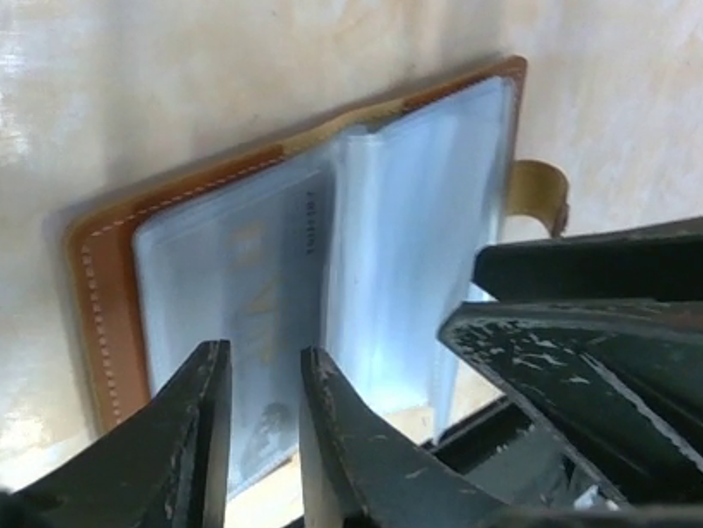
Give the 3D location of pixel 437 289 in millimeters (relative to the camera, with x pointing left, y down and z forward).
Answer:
(-27, 8, 245)

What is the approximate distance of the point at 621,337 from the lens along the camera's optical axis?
188 mm

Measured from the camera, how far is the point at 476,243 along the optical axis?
0.253m

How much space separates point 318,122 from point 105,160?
62 millimetres

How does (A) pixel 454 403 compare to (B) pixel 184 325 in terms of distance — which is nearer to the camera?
(B) pixel 184 325

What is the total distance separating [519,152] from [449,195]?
5.4cm

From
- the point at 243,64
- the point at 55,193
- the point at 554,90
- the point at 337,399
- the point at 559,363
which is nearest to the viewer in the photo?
the point at 337,399

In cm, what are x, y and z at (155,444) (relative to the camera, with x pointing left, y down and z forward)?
(2.4, 2.2, 9.0)

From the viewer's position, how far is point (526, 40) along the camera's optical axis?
248mm

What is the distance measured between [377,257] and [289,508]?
94 millimetres

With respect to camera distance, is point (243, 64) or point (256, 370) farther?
point (256, 370)

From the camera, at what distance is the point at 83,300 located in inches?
5.93

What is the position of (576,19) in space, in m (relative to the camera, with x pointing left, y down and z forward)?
(-0.076, -0.084, 0.267)

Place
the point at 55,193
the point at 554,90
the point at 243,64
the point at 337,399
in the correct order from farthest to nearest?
1. the point at 554,90
2. the point at 243,64
3. the point at 55,193
4. the point at 337,399

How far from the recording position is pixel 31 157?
13.3 centimetres

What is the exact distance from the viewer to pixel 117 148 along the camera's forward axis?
0.147 metres

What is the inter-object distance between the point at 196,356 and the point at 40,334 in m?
0.041

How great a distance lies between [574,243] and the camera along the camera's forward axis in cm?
21.9

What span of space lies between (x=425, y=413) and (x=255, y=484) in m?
0.081

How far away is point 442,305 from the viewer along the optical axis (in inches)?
9.88

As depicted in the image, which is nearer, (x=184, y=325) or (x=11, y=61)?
(x=11, y=61)

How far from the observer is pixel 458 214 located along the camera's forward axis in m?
0.239

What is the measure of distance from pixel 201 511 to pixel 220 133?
0.284 ft
